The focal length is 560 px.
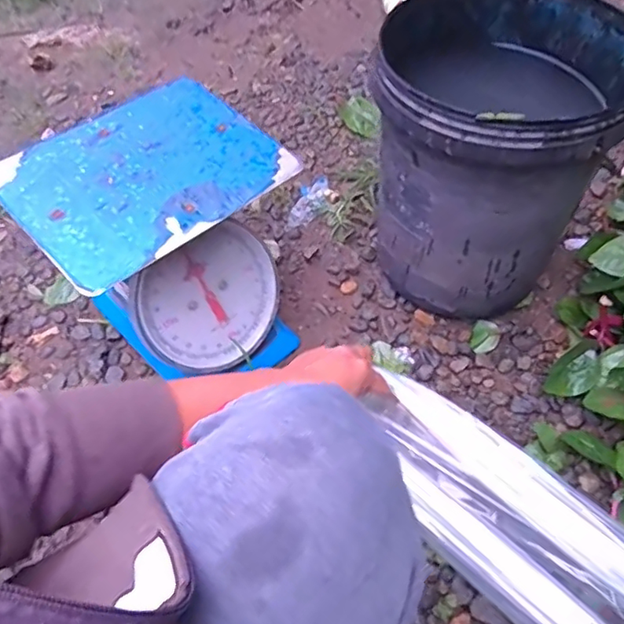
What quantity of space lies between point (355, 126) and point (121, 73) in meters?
0.534

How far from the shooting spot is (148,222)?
612 mm

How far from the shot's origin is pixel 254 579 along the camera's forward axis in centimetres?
25.2

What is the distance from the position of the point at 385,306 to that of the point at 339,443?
2.071 feet

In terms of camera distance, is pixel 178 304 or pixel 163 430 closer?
pixel 163 430

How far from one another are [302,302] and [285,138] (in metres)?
0.386

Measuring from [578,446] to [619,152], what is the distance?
0.656 m

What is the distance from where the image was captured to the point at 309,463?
26.0cm

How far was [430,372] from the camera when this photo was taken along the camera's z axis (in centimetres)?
80.3

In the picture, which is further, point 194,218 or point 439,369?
point 439,369

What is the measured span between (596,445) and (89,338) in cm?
73.9

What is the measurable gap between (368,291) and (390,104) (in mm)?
341

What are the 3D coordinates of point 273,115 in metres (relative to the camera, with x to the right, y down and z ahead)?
(-0.079, -0.395, 1.146)

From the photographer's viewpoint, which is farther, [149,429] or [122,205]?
[122,205]

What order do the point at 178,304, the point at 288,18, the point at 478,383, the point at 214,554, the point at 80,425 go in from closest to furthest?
the point at 214,554, the point at 80,425, the point at 178,304, the point at 478,383, the point at 288,18

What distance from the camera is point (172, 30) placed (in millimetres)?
1323

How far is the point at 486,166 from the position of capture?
60.7 cm

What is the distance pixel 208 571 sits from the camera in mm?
254

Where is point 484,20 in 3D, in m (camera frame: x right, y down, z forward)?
(0.226, -0.382, 0.756)

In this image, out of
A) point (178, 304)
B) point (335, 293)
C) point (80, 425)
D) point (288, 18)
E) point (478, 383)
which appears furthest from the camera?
point (288, 18)

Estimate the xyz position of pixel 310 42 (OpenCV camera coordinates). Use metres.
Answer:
(-0.003, -0.608, 1.298)

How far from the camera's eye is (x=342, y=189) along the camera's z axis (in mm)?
1024

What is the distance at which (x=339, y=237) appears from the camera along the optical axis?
3.173 ft
